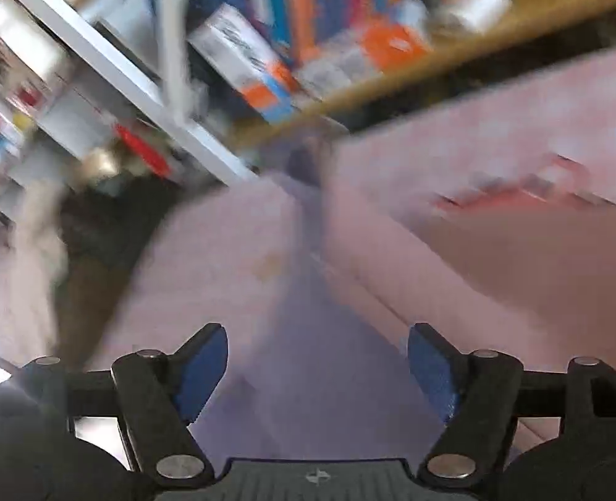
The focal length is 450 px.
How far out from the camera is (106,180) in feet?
2.667

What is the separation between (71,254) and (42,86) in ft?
0.977

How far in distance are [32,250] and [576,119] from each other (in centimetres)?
85.9

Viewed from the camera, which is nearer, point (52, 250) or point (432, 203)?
point (432, 203)

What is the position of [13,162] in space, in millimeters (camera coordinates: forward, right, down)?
(1024, -776, -219)

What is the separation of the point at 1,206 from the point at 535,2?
1.624 metres

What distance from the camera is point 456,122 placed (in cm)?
37.2

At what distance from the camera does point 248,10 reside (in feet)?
1.570

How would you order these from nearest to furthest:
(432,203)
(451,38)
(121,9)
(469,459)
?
1. (469,459)
2. (432,203)
3. (451,38)
4. (121,9)

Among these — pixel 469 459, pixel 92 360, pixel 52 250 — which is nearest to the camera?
pixel 469 459

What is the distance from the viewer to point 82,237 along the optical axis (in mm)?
691

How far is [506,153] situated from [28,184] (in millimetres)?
1245

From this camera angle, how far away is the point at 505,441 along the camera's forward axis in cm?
6.6

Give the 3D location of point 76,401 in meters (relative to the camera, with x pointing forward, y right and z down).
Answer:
(0.080, -0.046, 0.030)

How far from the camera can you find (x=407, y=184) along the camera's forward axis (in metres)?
0.370

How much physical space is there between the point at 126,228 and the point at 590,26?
2.310ft

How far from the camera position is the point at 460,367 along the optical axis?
0.302ft

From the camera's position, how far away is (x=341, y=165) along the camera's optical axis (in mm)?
462

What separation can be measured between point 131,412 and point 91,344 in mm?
636

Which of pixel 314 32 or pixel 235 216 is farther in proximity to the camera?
pixel 235 216

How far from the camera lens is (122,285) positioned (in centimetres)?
65.6

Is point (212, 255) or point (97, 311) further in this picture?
point (97, 311)

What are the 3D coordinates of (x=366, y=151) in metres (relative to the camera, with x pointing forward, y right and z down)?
(0.442, 0.057, -0.096)
